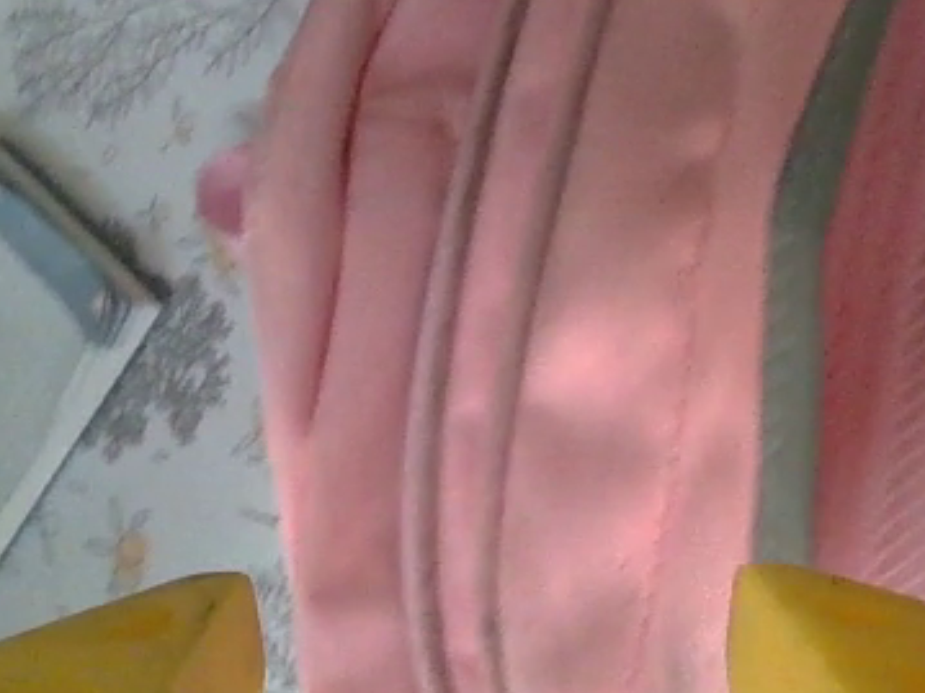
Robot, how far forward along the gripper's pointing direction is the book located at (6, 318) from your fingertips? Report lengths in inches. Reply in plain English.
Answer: Only counting the approach direction, the book located at (6, 318) is forward of the fingertip plane by 7.8 in.
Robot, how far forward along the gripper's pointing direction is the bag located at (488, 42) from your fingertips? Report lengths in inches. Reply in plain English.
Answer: Only counting the approach direction, the bag located at (488, 42) is forward of the fingertip plane by 3.9 in.
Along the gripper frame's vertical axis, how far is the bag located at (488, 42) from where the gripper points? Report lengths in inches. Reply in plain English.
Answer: The up/down offset of the bag located at (488, 42) from the tool axis, in the gripper's frame, is 1.1 in up.
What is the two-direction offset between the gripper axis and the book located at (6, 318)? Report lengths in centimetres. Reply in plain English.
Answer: The alignment correction needed for the book located at (6, 318) in the gripper's own frame is 14.5 cm left and 8.1 cm down.
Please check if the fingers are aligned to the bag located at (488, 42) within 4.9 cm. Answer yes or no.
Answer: Yes
